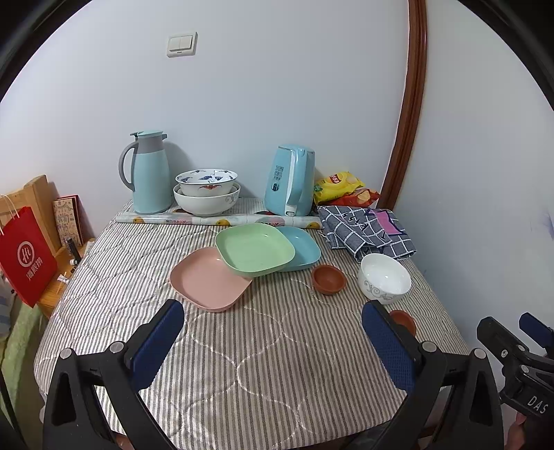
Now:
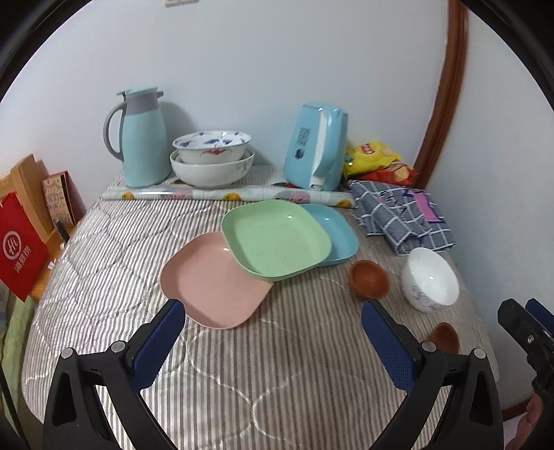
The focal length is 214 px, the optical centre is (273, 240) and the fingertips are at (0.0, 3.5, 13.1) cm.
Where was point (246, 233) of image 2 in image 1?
[233, 246]
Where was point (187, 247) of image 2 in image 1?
[188, 257]
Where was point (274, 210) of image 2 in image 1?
[254, 231]
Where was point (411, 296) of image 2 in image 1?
[364, 289]
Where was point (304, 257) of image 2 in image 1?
[276, 262]
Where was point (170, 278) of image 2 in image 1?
[176, 279]
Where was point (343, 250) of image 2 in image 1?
[308, 258]
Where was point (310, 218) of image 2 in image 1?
[281, 236]
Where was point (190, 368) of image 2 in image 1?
[190, 339]
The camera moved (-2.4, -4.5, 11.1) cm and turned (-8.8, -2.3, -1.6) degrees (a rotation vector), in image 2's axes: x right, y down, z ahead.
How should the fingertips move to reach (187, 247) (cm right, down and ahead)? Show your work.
Same point in image 1: (188, 257)
Lens distortion: small
Corrected for the turn = (188, 257) rotated by (8.8, 2.3, 1.6) degrees = (198, 222)
Shift in y = 222 - 247 = -25 px
Pixels from centre = 222 - 240 = -18 px
Depth = (focal length × move down - pixels from centre × move ahead) / shift = (214 × (-4.5) - (-18) × 11.1) / (-25) = (-963 - (-199.8)) / (-25) = -763.2 / (-25) = 30.5 cm
Right of the camera ≈ -13.1 cm
Down from the camera ≈ 1.0 cm
Offset = (right, down, depth) - fingertips = (-13.1, 1.0, 30.5) - (0.0, 3.5, 13.1) = (-13.1, -2.5, 17.4) cm
Between the fingers? no
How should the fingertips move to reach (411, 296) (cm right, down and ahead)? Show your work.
Same point in image 1: (364, 289)
Lens distortion: too large to triangulate
Estimated depth ≈ 27.7 cm
Right of the camera ≈ 21.7 cm
Down from the camera ≈ 8.7 cm
Offset = (right, down, depth) - fingertips = (21.7, 8.7, 27.7) - (0.0, 3.5, 13.1) = (21.7, 5.2, 14.6) cm
Between the fingers? no
